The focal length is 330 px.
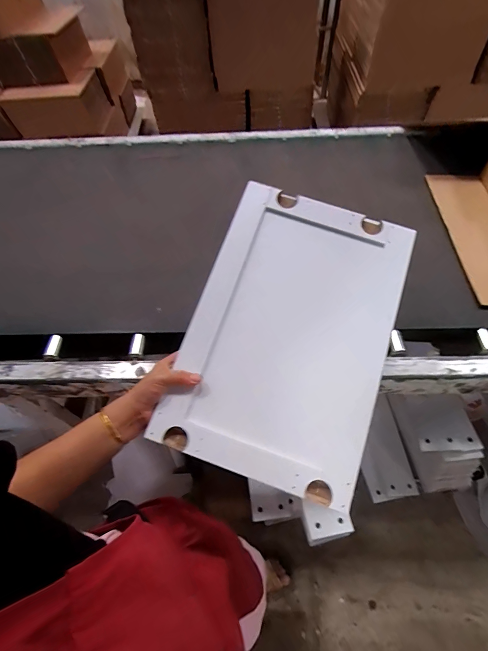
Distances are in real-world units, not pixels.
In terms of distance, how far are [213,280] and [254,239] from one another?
3.47 inches

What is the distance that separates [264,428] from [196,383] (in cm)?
10.7

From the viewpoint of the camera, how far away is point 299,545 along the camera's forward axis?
4.031 ft

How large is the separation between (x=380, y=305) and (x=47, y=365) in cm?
71.5

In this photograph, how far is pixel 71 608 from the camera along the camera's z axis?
0.19m

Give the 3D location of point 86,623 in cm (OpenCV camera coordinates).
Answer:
(-9.2, 17.3, 19.1)

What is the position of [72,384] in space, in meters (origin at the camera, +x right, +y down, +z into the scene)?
(-0.388, 0.132, 0.742)

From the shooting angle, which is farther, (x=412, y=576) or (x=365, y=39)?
(x=365, y=39)

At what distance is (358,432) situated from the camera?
0.42 meters

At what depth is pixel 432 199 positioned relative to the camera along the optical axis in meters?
1.01

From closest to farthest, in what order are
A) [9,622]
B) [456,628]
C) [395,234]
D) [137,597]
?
[9,622]
[137,597]
[395,234]
[456,628]

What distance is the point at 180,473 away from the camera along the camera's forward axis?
1.33 metres

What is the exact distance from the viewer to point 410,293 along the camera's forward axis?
797mm

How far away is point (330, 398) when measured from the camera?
16.93 inches

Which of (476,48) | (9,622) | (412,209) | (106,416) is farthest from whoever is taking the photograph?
(476,48)

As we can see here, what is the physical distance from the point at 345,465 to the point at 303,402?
9.2cm

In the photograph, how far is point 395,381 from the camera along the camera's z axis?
71.5 centimetres

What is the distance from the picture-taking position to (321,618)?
112.8cm

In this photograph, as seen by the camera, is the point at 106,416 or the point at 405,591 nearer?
the point at 106,416

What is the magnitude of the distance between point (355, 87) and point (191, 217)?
52.05 inches

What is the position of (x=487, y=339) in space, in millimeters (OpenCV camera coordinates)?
(554, 32, 749)

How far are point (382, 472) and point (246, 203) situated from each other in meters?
1.10
